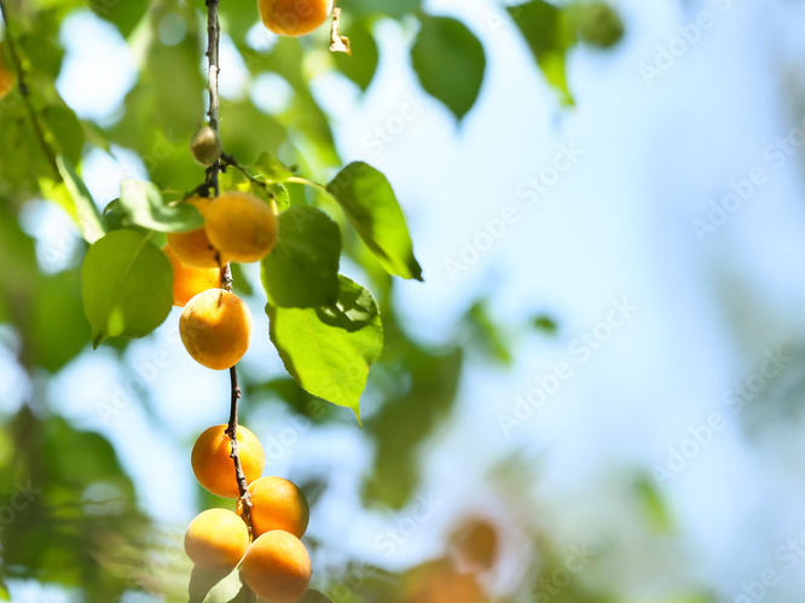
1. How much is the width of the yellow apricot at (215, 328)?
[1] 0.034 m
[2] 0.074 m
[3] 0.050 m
[1]
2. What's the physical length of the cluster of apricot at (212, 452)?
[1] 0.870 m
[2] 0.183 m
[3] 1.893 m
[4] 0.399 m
[2]
